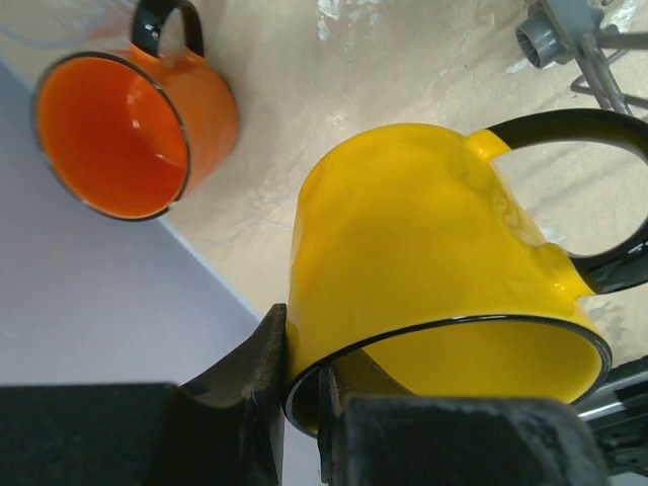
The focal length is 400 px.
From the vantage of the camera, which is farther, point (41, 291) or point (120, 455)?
point (41, 291)

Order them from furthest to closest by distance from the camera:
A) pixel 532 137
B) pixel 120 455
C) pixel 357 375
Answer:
pixel 532 137
pixel 357 375
pixel 120 455

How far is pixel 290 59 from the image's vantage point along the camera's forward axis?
254 millimetres

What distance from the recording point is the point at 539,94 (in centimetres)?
24.3

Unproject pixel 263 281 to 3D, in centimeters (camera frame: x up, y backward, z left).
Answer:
(-3.1, -34.3, 5.7)

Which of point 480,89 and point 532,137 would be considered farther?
point 480,89

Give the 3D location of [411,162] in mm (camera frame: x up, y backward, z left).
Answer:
(24, -113, -24)

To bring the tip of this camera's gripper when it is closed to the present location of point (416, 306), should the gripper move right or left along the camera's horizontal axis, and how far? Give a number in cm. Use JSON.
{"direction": "right", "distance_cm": 2.7}

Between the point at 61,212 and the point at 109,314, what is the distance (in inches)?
3.46

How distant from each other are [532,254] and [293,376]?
0.209 ft

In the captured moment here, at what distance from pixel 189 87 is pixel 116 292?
177mm

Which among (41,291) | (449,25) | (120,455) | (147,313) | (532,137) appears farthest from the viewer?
(147,313)

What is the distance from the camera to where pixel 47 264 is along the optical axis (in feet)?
0.893

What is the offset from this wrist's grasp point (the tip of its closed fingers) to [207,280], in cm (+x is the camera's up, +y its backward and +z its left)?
(-0.6, -20.8, 10.2)

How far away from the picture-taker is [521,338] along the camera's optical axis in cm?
13.4

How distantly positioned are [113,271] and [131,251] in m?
0.025

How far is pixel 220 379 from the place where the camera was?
0.255 ft

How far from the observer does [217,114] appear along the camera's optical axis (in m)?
0.237

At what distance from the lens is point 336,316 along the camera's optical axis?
9.4cm

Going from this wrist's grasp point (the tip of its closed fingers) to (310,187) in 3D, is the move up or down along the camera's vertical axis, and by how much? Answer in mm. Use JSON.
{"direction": "up", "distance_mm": 45}

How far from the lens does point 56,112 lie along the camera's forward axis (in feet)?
0.689

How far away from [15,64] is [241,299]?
0.246m

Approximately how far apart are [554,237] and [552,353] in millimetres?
191

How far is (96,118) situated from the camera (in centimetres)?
23.9

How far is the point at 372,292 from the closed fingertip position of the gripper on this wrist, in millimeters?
60

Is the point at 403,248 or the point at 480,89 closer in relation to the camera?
the point at 403,248

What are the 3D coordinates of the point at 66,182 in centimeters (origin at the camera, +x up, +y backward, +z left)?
(3.6, -22.0, 14.8)
